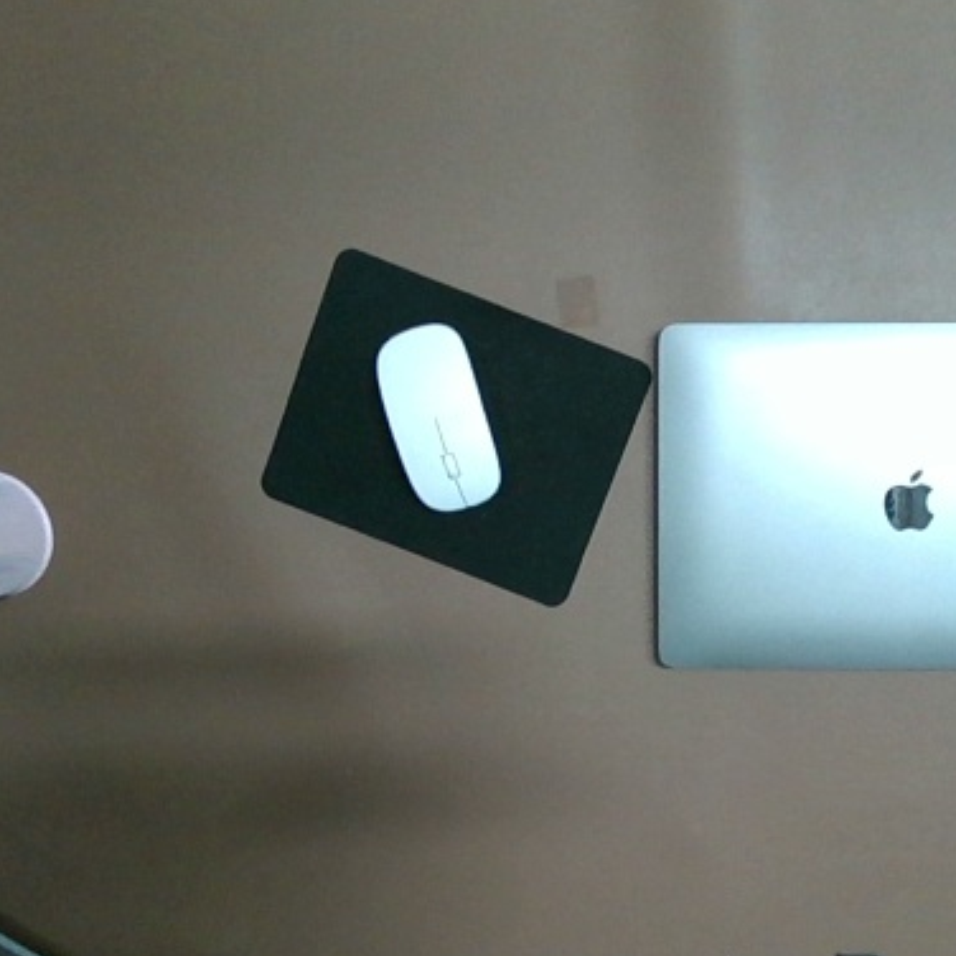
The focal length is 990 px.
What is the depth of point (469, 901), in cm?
65.8
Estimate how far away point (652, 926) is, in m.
0.656
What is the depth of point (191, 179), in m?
0.596
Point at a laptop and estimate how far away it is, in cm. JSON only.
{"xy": [916, 494], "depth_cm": 60.1}
